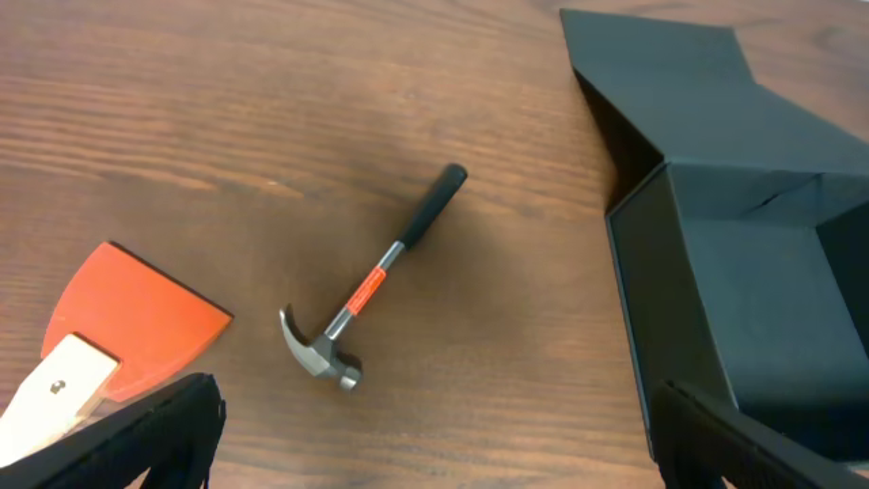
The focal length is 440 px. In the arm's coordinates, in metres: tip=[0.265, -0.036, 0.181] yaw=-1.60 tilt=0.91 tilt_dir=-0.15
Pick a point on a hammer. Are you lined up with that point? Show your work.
Hammer: pixel (380, 277)
Going straight down, the gripper lands at: (384, 433)
Offset right in the picture ≈ -0.009 m
Offset up in the picture ≈ 0.095 m
Picture right, in the arm's axes = (cos(yaw), sin(yaw)) = (cos(-1.60), sin(-1.60)) = (-0.029, -1.000)
Picture up, in the arm's axes = (-sin(yaw), cos(yaw)) = (1.000, -0.029)
Move = offset right × picture right + offset up × picture up = -0.009 × (-0.029, -1.000) + 0.095 × (1.000, -0.029) = (0.095, 0.006) m
New position = tip + move = (0.265, -0.036) + (0.095, 0.006) = (0.360, -0.030) m
Length of the move = √(0.095² + 0.006²) = 0.095 m
Lined up (within 0.02 m)? 0.095 ≥ 0.02, so no
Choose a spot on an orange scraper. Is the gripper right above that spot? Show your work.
Orange scraper: pixel (129, 313)
Going straight down, the gripper lands at: (384, 433)
Offset right in the picture ≈ -0.158 m
Offset up in the picture ≈ 0.062 m
Picture right, in the arm's axes = (cos(yaw), sin(yaw)) = (cos(-1.60), sin(-1.60)) = (-0.029, -1.000)
Picture up, in the arm's axes = (-sin(yaw), cos(yaw)) = (1.000, -0.029)
Move = offset right × picture right + offset up × picture up = -0.158 × (-0.029, -1.000) + 0.062 × (1.000, -0.029) = (0.067, 0.156) m
New position = tip + move = (0.265, -0.036) + (0.067, 0.156) = (0.332, 0.120) m
Length of the move = √(0.067² + 0.156²) = 0.170 m
Lined up (within 0.02 m)? 0.170 ≥ 0.02, so no
